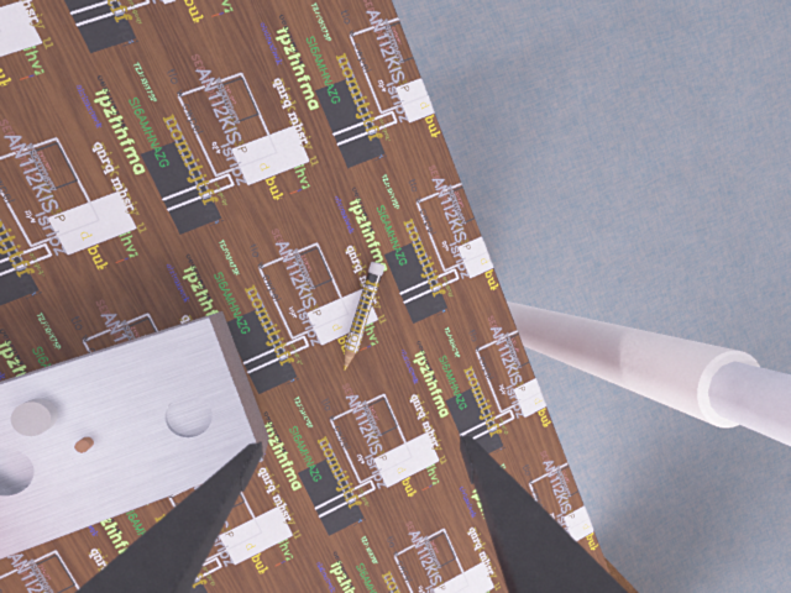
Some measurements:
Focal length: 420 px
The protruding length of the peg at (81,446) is 0.3 in.
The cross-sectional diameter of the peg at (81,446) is 0.4 in.
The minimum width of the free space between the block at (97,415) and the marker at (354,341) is 3.5 in.
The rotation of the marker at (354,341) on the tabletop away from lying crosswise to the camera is 72°.
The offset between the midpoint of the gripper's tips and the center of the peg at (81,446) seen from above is 8.5 in.
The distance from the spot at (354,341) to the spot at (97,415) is 8.5 in.
